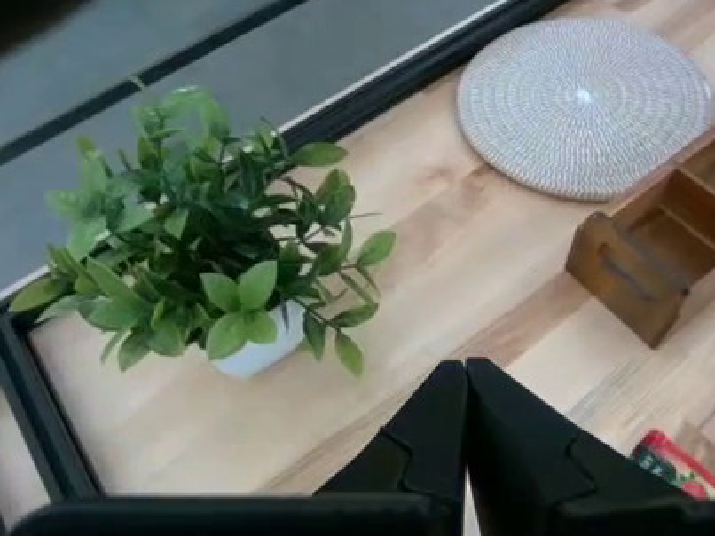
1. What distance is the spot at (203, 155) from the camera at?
28.3 centimetres
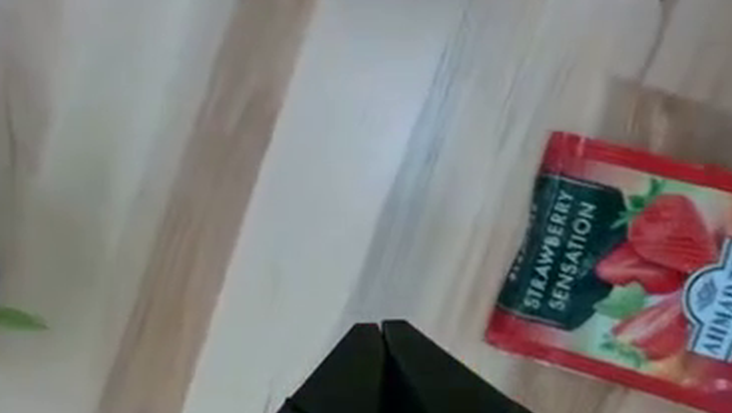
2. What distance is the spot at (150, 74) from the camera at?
22.5 centimetres
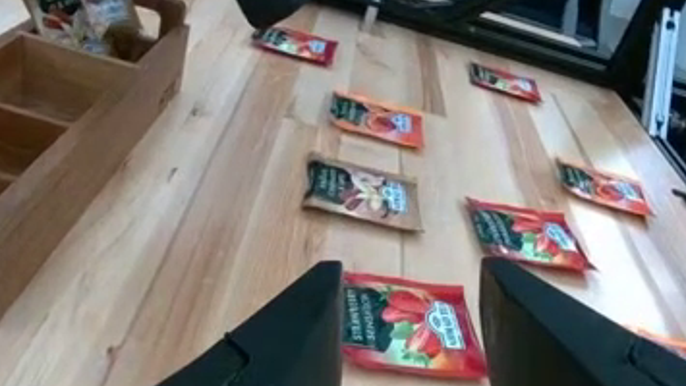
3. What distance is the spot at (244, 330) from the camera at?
7.8 centimetres
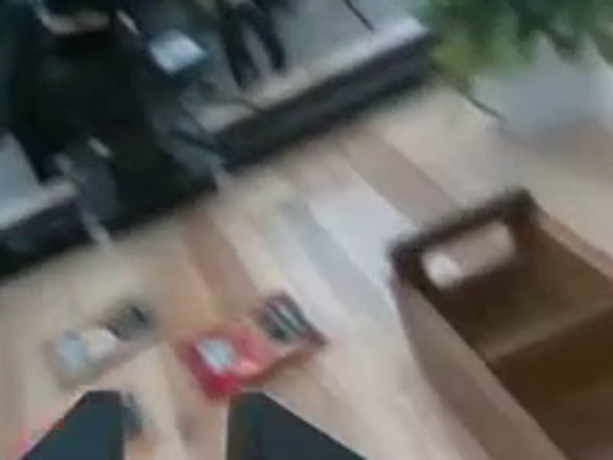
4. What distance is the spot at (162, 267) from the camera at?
64.5 centimetres
